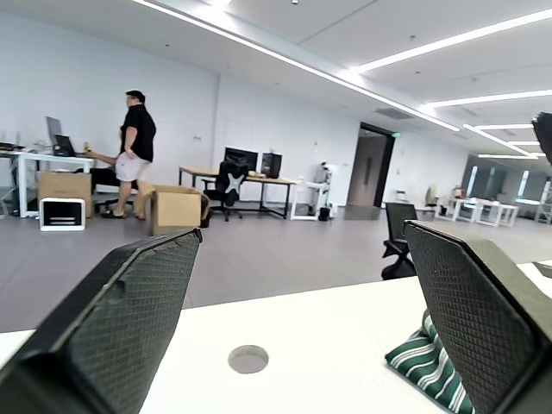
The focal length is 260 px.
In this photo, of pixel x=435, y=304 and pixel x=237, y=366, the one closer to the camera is pixel x=435, y=304.
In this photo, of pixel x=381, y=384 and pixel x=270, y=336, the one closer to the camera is pixel x=381, y=384.
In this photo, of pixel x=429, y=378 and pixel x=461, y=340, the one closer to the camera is pixel x=461, y=340.
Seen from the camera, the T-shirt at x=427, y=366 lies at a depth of 15.5 in.
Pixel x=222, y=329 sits 16.5 in from the camera.
